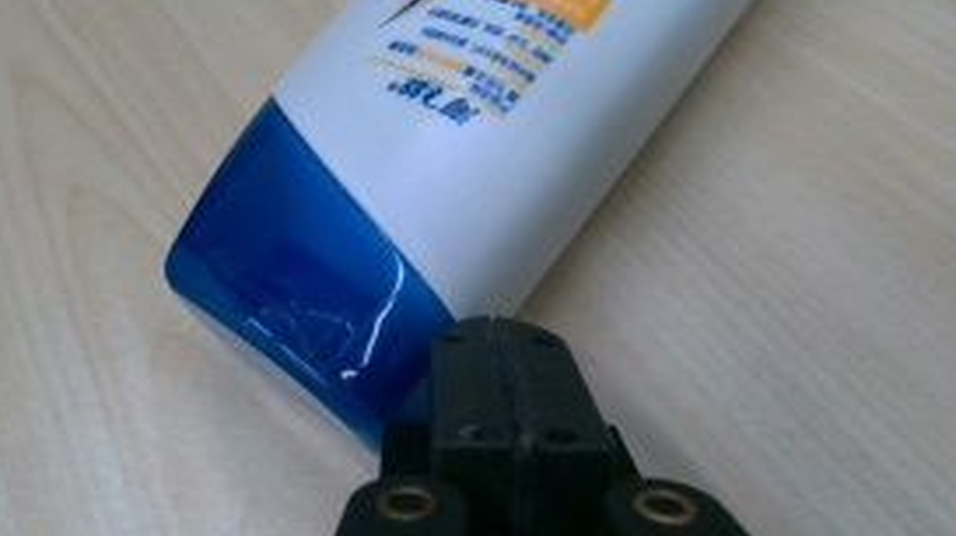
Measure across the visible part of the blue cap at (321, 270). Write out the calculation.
Real size ≈ 2.6 cm
Edge pixels: (261, 347), (365, 215)
Size in the image = sqrt((365 - 261)^2 + (347 - 215)^2) = 168 px
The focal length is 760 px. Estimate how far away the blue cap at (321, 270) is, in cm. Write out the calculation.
Distance = focal length * real size / size in the image = 760 * 2.6 / 168 = 11.8 cm
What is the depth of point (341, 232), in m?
0.118
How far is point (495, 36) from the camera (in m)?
0.124
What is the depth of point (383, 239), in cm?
11.7
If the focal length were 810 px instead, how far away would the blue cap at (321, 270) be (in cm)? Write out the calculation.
Distance = focal length * real size / size in the image = 810 * 2.6 / 168 = 12.5 cm
